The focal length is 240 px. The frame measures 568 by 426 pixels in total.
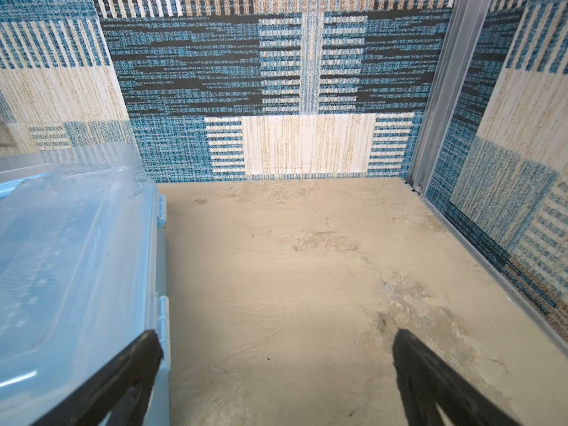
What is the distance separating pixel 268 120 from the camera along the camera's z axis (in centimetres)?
45.4

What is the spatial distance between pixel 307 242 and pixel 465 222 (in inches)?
10.98

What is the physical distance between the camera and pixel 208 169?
49.7cm

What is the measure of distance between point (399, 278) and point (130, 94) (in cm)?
50.9

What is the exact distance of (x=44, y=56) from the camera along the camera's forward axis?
38.8 centimetres

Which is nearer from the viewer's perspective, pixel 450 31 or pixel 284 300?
pixel 284 300

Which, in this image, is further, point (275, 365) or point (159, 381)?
point (275, 365)

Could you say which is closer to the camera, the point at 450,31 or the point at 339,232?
the point at 339,232

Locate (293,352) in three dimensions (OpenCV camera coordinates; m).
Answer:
(0.008, 0.113, 0.210)

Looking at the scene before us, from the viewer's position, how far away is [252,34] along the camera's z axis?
1.264ft

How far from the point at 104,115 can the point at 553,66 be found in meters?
0.651

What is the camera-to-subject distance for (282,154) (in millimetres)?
487

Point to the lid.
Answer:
(50, 236)

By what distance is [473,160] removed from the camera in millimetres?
381

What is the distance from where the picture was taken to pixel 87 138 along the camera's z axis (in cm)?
45.5

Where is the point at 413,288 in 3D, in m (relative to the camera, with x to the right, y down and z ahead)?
(0.140, 0.076, 0.266)

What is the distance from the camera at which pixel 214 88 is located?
1.389 feet

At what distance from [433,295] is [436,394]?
0.720ft
